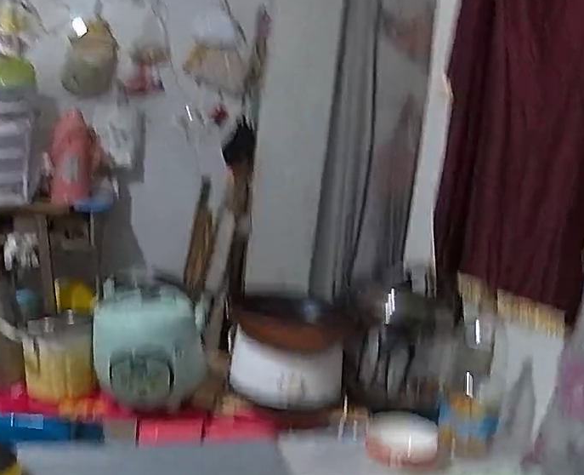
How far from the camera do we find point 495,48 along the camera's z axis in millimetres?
1092

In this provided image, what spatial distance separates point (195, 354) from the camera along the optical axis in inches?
36.28

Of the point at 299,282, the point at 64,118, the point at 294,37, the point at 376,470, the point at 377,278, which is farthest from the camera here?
the point at 299,282

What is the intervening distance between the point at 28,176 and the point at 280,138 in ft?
3.531

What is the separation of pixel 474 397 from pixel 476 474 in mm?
130

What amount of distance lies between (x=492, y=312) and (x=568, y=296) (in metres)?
0.142

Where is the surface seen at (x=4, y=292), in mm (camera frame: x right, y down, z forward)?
(-579, 81, 947)

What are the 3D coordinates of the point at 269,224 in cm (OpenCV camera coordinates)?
(-10.1, -6.0, 235.6)

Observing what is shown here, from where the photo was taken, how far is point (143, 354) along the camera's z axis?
856 millimetres

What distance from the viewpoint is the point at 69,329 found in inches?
35.76

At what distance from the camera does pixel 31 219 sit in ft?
6.341

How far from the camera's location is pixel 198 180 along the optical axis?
95.88 inches

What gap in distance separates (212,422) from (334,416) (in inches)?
9.31

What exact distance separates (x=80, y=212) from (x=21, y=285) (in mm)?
377

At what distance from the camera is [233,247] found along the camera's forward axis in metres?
2.393

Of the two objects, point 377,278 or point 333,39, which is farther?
point 333,39

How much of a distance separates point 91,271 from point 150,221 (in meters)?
0.381

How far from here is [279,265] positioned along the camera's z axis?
7.849 ft

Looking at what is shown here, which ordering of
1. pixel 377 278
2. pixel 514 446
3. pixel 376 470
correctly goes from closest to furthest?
pixel 376 470 → pixel 514 446 → pixel 377 278

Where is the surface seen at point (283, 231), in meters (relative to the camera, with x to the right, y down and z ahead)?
(-0.038, -0.029, 2.369)

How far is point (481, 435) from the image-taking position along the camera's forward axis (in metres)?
0.803

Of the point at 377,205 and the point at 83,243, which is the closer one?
the point at 83,243

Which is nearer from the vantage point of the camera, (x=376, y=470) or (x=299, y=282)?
(x=376, y=470)
